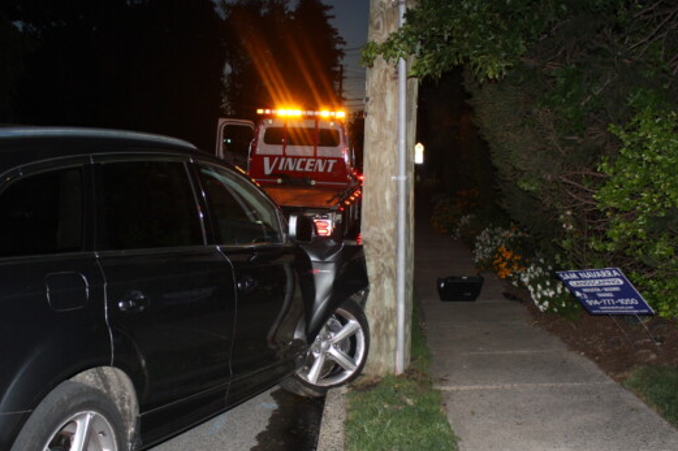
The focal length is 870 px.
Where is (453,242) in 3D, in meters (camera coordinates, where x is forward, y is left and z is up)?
(20.69, -2.68, -0.41)

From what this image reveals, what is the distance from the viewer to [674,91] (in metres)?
6.99

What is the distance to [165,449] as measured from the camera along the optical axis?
560 centimetres

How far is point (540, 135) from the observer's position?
8411 millimetres

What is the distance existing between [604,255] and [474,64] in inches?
107

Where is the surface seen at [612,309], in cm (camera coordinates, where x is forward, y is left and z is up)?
(758, -233, -73)

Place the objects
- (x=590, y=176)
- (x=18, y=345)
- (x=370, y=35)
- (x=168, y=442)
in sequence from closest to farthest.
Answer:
(x=18, y=345)
(x=168, y=442)
(x=370, y=35)
(x=590, y=176)

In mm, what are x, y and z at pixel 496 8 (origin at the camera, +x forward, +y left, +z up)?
(6708, -1176, 1628)

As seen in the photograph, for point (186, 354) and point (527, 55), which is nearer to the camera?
point (186, 354)

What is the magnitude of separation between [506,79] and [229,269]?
4.43m

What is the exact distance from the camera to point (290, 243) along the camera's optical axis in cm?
582

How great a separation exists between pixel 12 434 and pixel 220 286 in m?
1.62

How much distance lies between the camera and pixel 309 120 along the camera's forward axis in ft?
51.7

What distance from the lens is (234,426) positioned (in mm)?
6175

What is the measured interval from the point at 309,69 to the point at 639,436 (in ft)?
237

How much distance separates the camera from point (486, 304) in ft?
35.8

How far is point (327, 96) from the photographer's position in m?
78.0

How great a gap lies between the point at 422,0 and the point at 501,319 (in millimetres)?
4283

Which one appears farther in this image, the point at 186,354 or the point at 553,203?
the point at 553,203

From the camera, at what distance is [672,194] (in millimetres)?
7053

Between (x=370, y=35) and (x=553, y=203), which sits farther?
(x=553, y=203)

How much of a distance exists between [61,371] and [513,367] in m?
4.87

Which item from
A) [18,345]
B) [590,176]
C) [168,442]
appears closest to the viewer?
[18,345]
